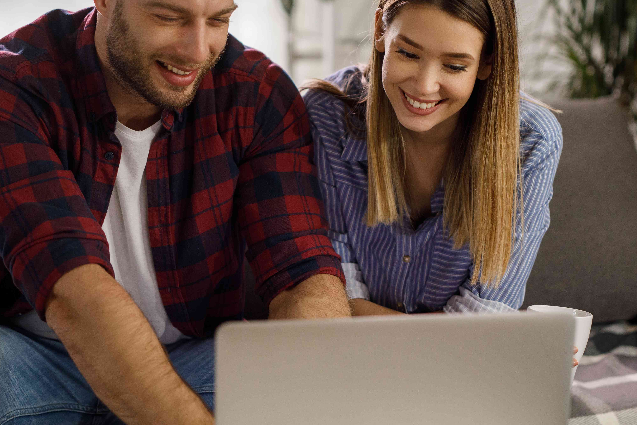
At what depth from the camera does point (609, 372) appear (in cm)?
162

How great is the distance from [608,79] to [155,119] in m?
2.07

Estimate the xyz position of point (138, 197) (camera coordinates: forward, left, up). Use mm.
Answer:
(1409, 266, 22)

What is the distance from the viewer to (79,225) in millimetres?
1179

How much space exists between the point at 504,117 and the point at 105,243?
603 mm

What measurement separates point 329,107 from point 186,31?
30 centimetres

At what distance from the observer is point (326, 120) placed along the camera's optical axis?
150 cm

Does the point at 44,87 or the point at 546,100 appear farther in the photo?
the point at 546,100

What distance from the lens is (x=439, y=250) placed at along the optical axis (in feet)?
4.85

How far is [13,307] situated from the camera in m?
1.43

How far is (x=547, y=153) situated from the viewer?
1459 millimetres

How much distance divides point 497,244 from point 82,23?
711 millimetres

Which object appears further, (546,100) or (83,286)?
(546,100)

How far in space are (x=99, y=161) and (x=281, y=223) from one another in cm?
28

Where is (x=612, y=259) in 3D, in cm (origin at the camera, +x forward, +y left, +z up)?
(180, -57, -9)

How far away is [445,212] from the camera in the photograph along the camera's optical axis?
1.45 meters

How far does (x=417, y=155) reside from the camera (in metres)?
1.51

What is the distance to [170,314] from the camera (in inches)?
57.3

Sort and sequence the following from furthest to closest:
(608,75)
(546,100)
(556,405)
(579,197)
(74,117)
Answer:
(608,75), (546,100), (579,197), (74,117), (556,405)

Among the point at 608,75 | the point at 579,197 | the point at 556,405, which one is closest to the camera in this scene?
the point at 556,405

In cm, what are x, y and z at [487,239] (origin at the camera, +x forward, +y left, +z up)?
(141, -25, -4)

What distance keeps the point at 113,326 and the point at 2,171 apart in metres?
0.27

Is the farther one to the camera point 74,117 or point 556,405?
point 74,117
